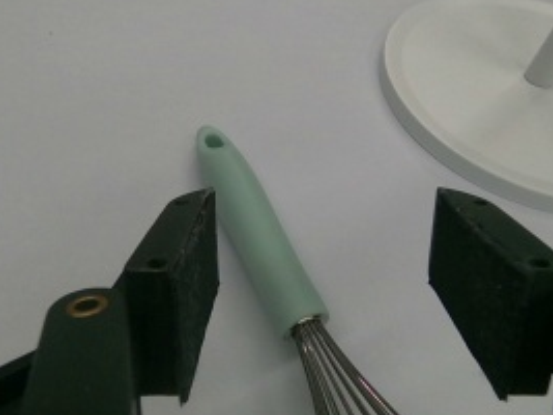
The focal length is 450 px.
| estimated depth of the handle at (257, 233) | 19.3 cm |
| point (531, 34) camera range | 33.0 cm |
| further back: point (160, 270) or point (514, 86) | point (514, 86) |
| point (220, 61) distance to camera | 29.5 cm |
